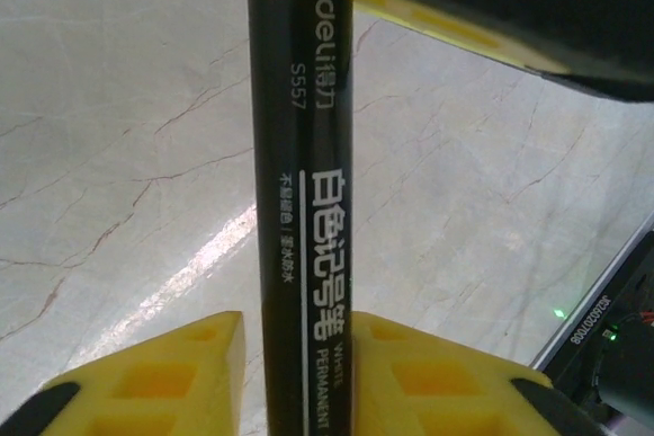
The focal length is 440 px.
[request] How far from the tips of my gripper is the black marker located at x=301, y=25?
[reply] About 2.4 in.
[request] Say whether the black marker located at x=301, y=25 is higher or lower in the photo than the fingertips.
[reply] Higher.
